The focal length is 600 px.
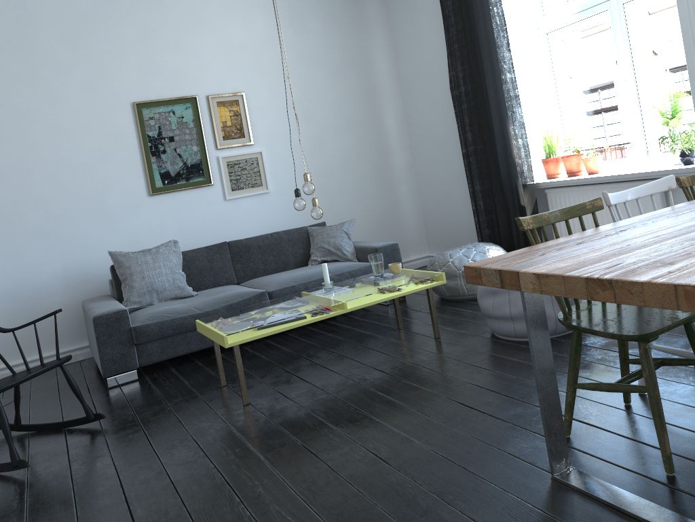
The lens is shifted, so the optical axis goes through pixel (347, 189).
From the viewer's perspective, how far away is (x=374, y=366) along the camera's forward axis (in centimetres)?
339

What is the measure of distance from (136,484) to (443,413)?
4.26 feet

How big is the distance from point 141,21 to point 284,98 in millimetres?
1445

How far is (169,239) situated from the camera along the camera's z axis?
17.1ft

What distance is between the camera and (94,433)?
3083 mm

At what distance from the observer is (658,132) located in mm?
4435

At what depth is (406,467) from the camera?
217 centimetres

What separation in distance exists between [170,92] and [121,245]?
138 centimetres

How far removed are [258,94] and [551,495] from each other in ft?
14.7

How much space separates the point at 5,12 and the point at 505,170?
4224mm

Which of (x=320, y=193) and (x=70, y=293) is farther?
(x=320, y=193)

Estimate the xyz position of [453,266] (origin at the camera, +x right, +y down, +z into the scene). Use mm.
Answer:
(799, 583, 4522)

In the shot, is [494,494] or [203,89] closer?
[494,494]

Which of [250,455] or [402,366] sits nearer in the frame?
[250,455]

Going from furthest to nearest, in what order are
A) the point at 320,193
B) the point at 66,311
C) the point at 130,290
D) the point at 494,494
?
the point at 320,193, the point at 66,311, the point at 130,290, the point at 494,494

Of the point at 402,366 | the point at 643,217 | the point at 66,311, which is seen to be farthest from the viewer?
the point at 66,311

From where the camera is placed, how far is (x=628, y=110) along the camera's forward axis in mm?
4590

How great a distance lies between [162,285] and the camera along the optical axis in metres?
4.45

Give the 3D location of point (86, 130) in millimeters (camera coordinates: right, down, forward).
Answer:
(-2159, -486, 4945)

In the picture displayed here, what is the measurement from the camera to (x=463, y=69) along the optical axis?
5252 millimetres

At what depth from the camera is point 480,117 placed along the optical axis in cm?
518

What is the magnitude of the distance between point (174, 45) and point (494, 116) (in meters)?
2.87

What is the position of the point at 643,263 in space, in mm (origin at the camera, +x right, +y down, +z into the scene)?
(792, 197, 1602)
